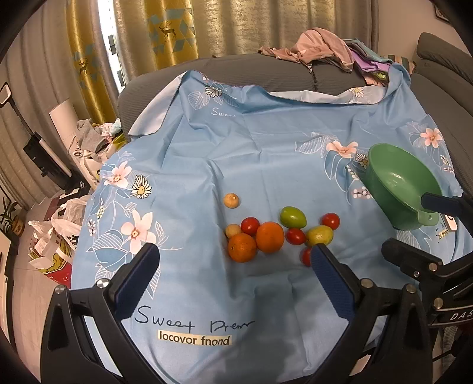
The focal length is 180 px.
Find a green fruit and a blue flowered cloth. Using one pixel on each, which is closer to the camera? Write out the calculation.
Green fruit: at (291, 218), depth ≈ 26.7 cm
Blue flowered cloth: at (210, 317), depth ≈ 19.4 cm
Depths: 19.4 < 26.7
Closer to the camera: blue flowered cloth
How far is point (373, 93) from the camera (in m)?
0.494
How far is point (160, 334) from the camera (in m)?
0.172
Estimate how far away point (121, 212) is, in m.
0.321
